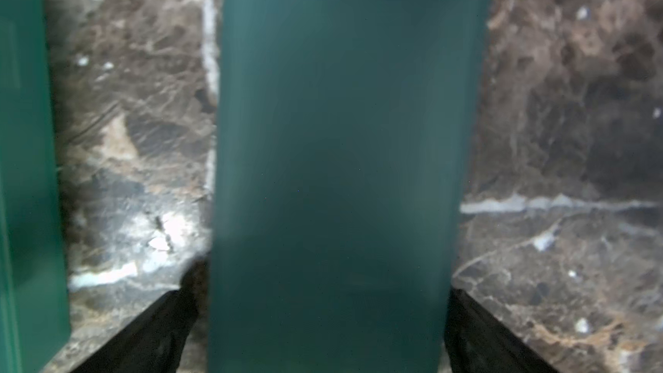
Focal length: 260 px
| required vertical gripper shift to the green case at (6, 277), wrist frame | 2.3 cm up |
